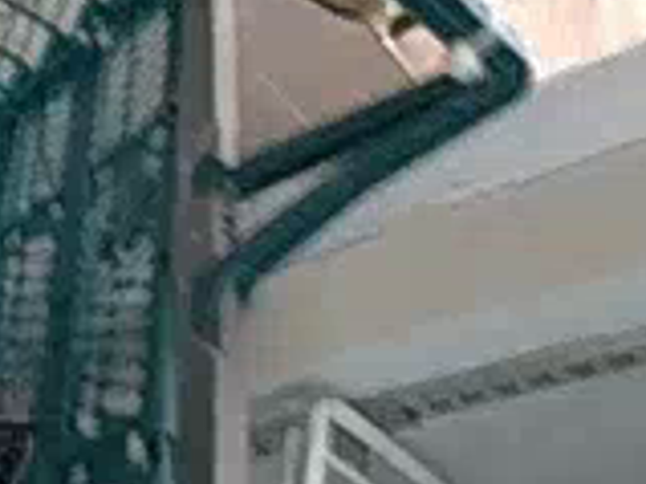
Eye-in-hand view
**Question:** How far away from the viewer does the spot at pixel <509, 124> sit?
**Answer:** 10.5 inches

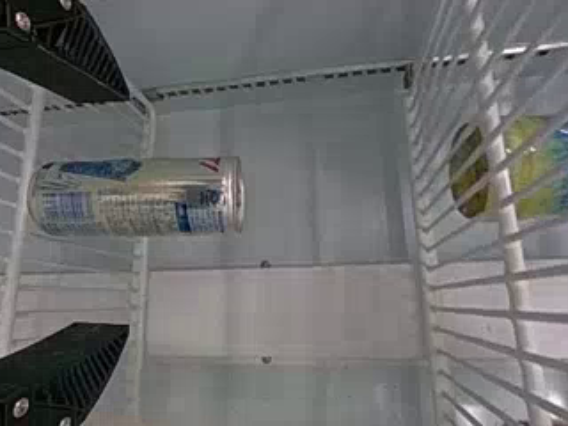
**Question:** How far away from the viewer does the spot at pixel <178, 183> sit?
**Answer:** 9.4 inches

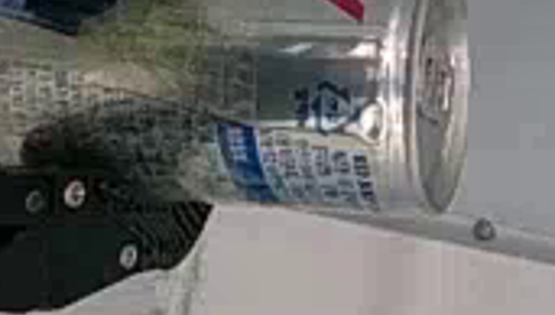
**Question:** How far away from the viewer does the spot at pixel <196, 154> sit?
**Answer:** 5.9 inches

